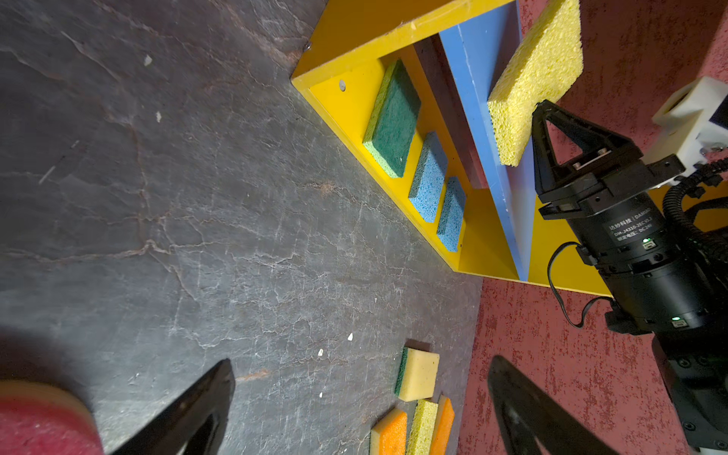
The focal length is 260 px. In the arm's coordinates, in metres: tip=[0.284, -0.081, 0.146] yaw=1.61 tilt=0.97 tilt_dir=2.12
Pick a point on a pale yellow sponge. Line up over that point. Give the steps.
Pale yellow sponge: at (544, 67)
Where the gripper would land: (202, 297)
Gap right in the image ≈ 0.206 m
Gap up in the image ≈ 0.172 m
Image right, in the arm's axes = (cos(yaw), sin(yaw)) = (cos(1.61), sin(1.61)) = (-0.039, 0.999)
Image up, in the arm's axes = (-sin(yaw), cos(yaw)) = (-0.999, -0.039)
Move = gap right × image right + gap up × image up = 0.206 × (-0.039, 0.999) + 0.172 × (-0.999, -0.039) = (-0.180, 0.199) m
Target = tip + move = (0.284, -0.081) + (-0.180, 0.199) = (0.104, 0.118) m
Distance to move = √((-0.180)² + 0.199²) = 0.268 m
Lined up to begin with (within 0.02 m)? 0.268 ≥ 0.02, so no
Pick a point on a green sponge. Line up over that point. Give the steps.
Green sponge: at (393, 122)
Where the gripper would land: (202, 297)
Gap right in the image ≈ 0.196 m
Gap up in the image ≈ 0.153 m
Image right, in the arm's axes = (cos(yaw), sin(yaw)) = (cos(1.61), sin(1.61)) = (-0.039, 0.999)
Image up, in the arm's axes = (-sin(yaw), cos(yaw)) = (-0.999, -0.039)
Move = gap right × image right + gap up × image up = 0.196 × (-0.039, 0.999) + 0.153 × (-0.999, -0.039) = (-0.160, 0.190) m
Target = tip + move = (0.284, -0.081) + (-0.160, 0.190) = (0.124, 0.109) m
Distance to move = √((-0.160)² + 0.190²) = 0.248 m
Lined up to begin with (within 0.02 m)? 0.248 ≥ 0.02, so no
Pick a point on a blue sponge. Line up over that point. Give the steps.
Blue sponge: at (425, 190)
Where the gripper would land: (202, 297)
Gap right in the image ≈ 0.305 m
Gap up in the image ≈ 0.085 m
Image right, in the arm's axes = (cos(yaw), sin(yaw)) = (cos(1.61), sin(1.61)) = (-0.039, 0.999)
Image up, in the arm's axes = (-sin(yaw), cos(yaw)) = (-0.999, -0.039)
Move = gap right × image right + gap up × image up = 0.305 × (-0.039, 0.999) + 0.085 × (-0.999, -0.039) = (-0.097, 0.301) m
Target = tip + move = (0.284, -0.081) + (-0.097, 0.301) = (0.187, 0.220) m
Distance to move = √((-0.097)² + 0.301²) = 0.316 m
Lined up to begin with (within 0.02 m)? 0.316 ≥ 0.02, so no
